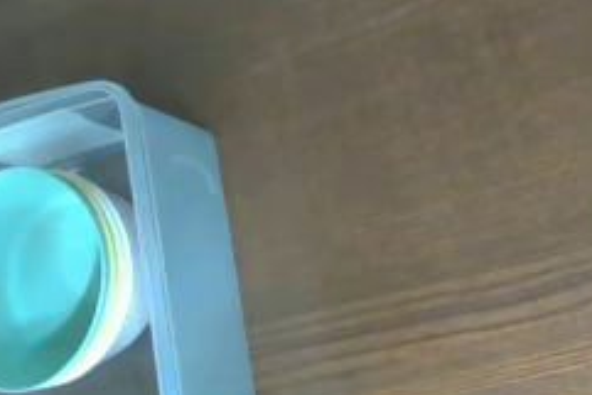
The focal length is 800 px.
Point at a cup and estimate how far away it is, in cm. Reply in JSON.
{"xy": [40, 307], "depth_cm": 47.3}
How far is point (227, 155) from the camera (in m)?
0.475
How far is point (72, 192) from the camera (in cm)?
41.8
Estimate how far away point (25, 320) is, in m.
0.470
